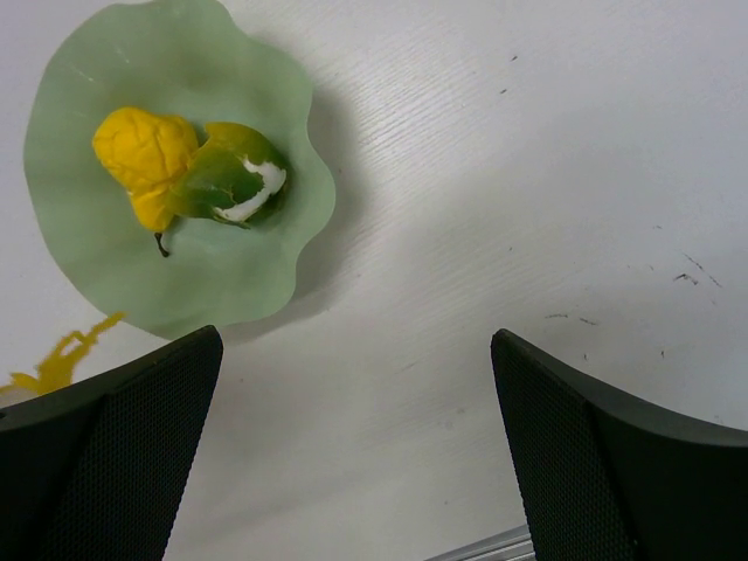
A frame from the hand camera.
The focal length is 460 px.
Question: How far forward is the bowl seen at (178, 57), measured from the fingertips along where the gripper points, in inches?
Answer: approximately 9.5 inches

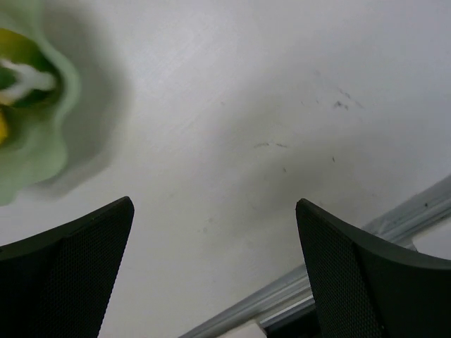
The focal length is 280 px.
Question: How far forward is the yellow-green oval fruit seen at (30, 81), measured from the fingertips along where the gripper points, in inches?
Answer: approximately 5.3 inches

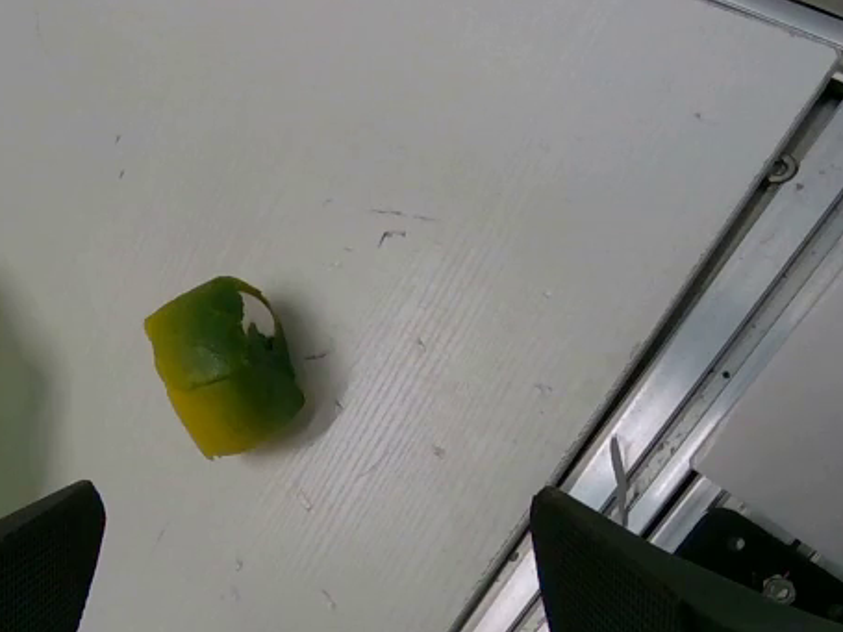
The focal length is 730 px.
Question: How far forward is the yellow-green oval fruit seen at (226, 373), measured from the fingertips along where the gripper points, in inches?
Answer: approximately 5.2 inches

